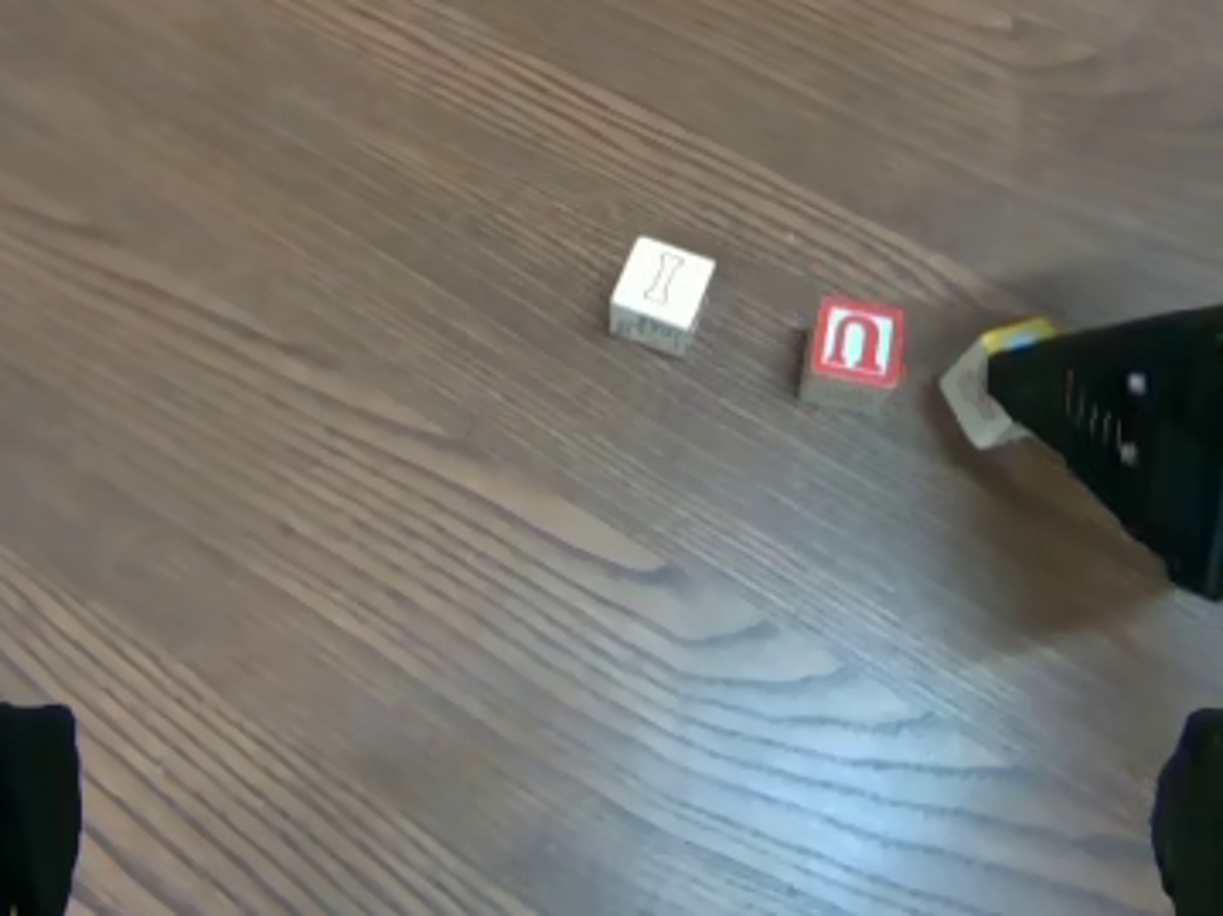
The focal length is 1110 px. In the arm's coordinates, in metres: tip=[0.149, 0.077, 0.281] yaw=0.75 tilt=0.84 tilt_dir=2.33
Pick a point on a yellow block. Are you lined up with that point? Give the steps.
Yellow block: at (976, 396)
Spot straight below the gripper: (580, 807)
Error right in the picture: about 0.139 m
Error up in the picture: about 0.137 m
Picture right, in the arm's axes = (cos(yaw), sin(yaw)) = (cos(0.75), sin(0.75)) = (0.732, 0.682)
Picture up, in the arm's axes = (-sin(yaw), cos(yaw)) = (-0.682, 0.732)
Move = error right * picture right + error up * picture up = 0.139 * (0.732, 0.682) + 0.137 * (-0.682, 0.732) = (0.008, 0.195) m
New position = tip + move = (0.149, 0.077) + (0.008, 0.195) = (0.157, 0.272) m
Distance to move = sqrt(0.008^2 + 0.195^2) = 0.195 m
Lined up (within 0.02 m)? 0.195 >= 0.02, so no
